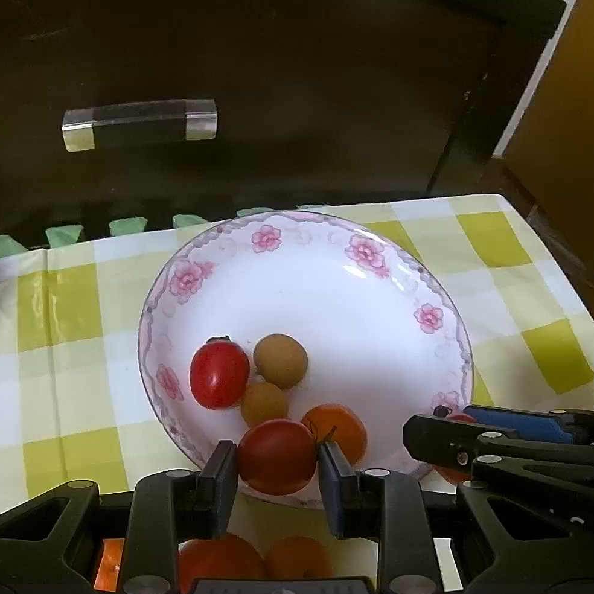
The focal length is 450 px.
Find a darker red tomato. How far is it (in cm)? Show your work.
Pixel: (221, 364)
Endpoints: (219, 339), (219, 408)
Apparent size = 408 − 339 = 69 px
Actual size ≈ 3.4 cm
Depth = focal length × actual size / apparent size = 450 × 3.4 / 69 = 22.2 cm
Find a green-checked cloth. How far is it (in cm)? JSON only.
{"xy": [17, 351], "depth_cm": 23.4}
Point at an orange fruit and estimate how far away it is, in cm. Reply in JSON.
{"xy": [291, 558], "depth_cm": 18.5}
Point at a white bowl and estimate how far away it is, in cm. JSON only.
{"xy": [382, 335], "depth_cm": 27.2}
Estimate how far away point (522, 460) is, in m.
0.11
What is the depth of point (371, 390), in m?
0.25
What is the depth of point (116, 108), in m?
0.22
